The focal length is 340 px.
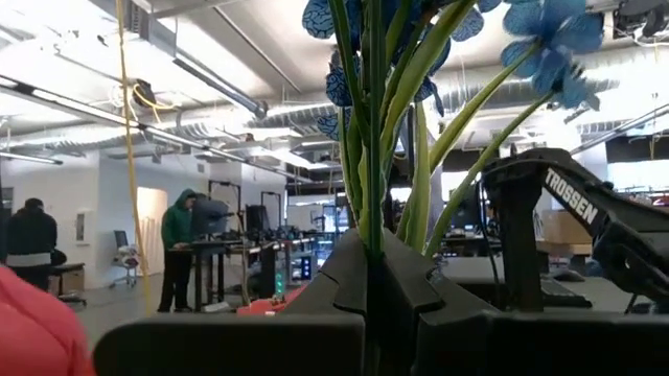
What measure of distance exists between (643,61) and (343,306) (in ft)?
15.964

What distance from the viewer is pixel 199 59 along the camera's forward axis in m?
3.543

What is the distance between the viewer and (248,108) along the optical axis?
13.553 ft

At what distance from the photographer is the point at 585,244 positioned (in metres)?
1.830

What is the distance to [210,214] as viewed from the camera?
4057 millimetres

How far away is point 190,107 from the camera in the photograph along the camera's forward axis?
4.400 m

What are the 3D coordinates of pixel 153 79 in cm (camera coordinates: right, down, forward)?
(-204.7, -124.8, 373.5)

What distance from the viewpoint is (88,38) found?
2813mm

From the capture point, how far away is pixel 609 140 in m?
4.810

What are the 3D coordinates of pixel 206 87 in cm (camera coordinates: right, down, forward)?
(-154.7, -124.0, 398.7)

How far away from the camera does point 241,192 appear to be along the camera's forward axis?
4962 mm

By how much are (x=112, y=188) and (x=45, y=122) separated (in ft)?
3.947

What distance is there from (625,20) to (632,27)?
0.140m

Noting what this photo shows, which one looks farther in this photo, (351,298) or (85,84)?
(85,84)

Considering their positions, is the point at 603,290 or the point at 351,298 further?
the point at 603,290

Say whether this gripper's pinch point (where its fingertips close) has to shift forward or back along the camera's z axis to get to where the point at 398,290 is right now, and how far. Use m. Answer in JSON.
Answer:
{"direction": "back", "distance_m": 0.039}

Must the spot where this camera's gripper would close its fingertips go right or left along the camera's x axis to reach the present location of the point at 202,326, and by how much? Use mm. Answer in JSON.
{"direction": "left", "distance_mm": 24}

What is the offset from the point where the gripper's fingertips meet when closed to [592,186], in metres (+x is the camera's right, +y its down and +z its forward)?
(0.280, -0.025, 0.272)

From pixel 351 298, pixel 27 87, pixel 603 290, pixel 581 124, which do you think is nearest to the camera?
pixel 351 298

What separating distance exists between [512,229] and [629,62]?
4.296 m

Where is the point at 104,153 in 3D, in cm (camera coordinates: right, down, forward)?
(-355.5, -59.5, 511.3)

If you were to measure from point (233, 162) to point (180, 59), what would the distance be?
2.142 meters

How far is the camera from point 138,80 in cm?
364.5

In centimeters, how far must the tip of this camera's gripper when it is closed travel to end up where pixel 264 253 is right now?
417.5

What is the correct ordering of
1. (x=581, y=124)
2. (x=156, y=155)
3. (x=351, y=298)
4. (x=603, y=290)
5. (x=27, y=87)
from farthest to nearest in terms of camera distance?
1. (x=156, y=155)
2. (x=581, y=124)
3. (x=27, y=87)
4. (x=603, y=290)
5. (x=351, y=298)

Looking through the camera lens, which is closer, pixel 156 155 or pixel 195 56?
pixel 195 56

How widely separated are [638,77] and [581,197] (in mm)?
4604
